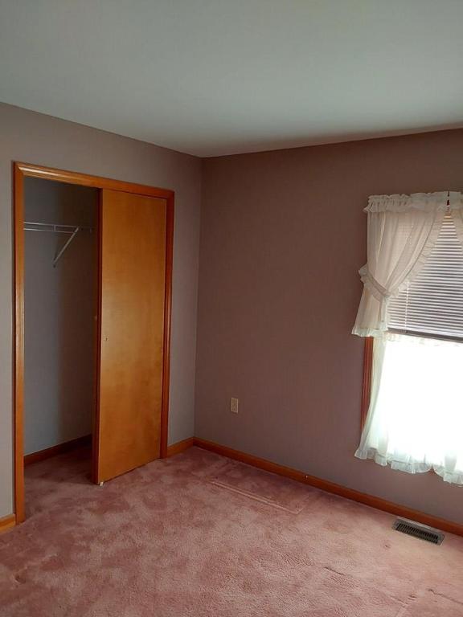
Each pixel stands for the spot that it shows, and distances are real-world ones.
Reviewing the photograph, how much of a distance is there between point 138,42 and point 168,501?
2712 mm

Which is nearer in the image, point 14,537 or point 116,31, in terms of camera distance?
point 116,31

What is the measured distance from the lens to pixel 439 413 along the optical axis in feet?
9.98

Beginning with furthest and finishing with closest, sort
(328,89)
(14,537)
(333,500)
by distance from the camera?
(333,500) → (14,537) → (328,89)

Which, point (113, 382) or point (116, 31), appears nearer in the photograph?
point (116, 31)

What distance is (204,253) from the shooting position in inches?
165

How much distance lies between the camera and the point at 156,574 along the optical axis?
2627 mm

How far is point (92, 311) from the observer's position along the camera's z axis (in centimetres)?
437

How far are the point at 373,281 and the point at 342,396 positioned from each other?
831 millimetres

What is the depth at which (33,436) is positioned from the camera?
12.9ft

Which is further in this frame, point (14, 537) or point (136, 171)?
point (136, 171)

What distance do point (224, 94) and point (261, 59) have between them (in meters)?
0.47

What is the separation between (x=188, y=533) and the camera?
9.88ft

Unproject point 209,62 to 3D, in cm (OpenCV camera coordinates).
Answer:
(-9, -100, 207)

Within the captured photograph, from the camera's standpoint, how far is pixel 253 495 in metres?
3.51

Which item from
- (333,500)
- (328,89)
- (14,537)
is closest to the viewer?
(328,89)

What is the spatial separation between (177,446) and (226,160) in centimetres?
234

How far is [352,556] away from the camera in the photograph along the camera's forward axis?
2.84 meters

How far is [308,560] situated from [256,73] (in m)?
2.48

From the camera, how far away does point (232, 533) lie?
3031 millimetres

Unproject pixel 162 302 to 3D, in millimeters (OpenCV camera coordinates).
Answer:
(-534, -47, 3961)

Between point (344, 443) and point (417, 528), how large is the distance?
0.67 metres

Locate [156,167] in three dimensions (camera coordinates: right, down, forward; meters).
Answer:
(-0.55, -1.04, 3.76)
